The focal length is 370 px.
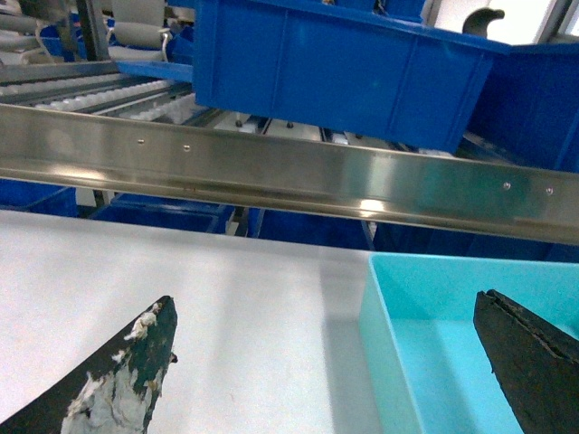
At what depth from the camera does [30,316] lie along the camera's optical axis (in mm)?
403

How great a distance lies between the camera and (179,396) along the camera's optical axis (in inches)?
13.57

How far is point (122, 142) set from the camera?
457 mm

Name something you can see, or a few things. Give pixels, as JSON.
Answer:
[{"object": "shelf", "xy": [82, 89]}]

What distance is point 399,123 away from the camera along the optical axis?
23.17 inches

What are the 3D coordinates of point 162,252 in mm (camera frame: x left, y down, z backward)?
(190, 37, -515)

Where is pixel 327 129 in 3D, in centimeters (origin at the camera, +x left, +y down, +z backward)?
(-5.0, -16.4, -62.5)

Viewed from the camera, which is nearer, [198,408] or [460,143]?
[198,408]

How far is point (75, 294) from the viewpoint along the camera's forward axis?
43.6cm

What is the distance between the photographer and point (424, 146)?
60.8cm

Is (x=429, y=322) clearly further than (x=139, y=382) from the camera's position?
Yes

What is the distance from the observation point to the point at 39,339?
0.382 metres

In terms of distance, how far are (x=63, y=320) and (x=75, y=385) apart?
408mm

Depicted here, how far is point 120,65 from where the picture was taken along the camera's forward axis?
3.651 ft

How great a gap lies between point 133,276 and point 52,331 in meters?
0.107

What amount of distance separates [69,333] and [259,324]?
203mm

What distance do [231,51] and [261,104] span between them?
8.7cm

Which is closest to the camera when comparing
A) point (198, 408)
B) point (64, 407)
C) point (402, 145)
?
point (64, 407)
